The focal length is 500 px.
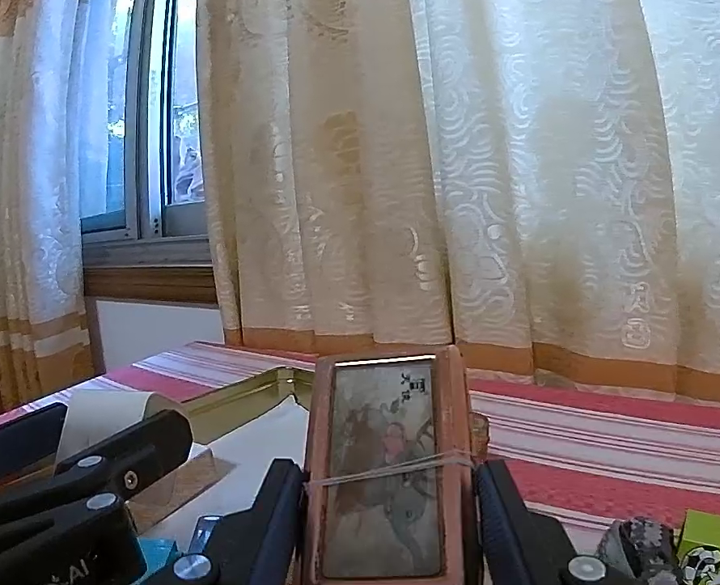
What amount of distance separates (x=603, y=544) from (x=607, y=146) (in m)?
0.353

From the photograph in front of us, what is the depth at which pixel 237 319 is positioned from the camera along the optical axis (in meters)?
0.686

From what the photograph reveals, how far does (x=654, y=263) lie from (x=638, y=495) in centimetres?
23.0

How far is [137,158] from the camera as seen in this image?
903 millimetres

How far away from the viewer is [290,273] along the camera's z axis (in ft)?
2.013

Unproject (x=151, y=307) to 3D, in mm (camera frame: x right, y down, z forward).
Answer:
(-378, 20, 846)

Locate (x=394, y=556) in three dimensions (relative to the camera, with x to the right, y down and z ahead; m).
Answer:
(0.007, 0.057, 0.097)

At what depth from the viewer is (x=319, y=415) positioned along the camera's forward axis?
0.419ft

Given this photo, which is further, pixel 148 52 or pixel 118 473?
pixel 148 52

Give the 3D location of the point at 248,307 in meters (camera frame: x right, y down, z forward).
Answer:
(-0.152, 0.018, 0.669)

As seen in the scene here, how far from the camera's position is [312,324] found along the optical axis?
622 millimetres

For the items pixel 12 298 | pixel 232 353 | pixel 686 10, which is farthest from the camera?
pixel 12 298

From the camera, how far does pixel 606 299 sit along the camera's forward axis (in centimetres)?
44.5

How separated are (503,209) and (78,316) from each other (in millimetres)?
837

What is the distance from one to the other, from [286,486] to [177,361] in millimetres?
567

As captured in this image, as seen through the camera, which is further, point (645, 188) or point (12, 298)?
point (12, 298)

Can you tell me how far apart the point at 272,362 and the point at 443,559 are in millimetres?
534

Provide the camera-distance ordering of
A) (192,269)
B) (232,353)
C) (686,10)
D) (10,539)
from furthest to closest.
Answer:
(192,269), (232,353), (686,10), (10,539)

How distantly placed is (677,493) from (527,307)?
10.13 inches

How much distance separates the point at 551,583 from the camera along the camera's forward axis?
0.221 ft

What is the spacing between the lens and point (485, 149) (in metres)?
0.460

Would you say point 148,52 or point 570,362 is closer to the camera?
point 570,362

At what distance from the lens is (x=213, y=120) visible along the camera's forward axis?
0.625m
